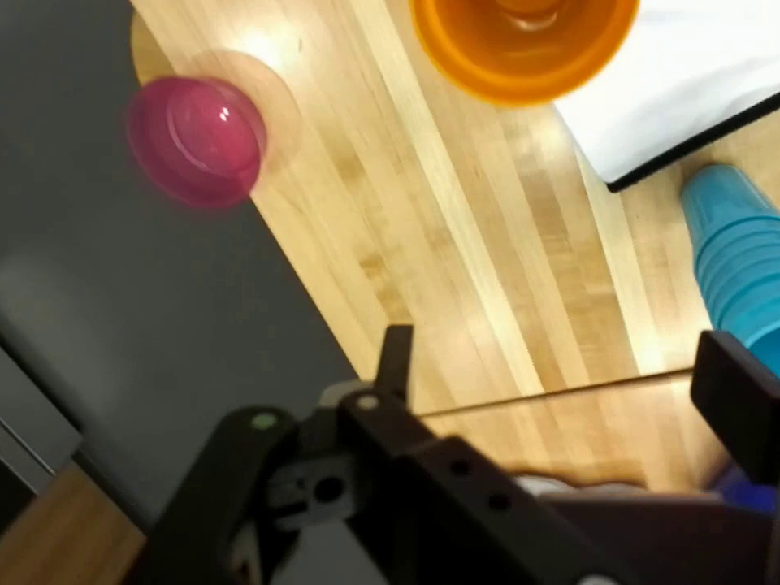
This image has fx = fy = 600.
[request] How wide is the magenta bowl seen at (x=194, y=143) from the gripper's point of view? Use m.
[reply] 0.114
[request] From the camera, how far is the white cloth seen at (x=678, y=82)? Use m.
[reply] 0.462
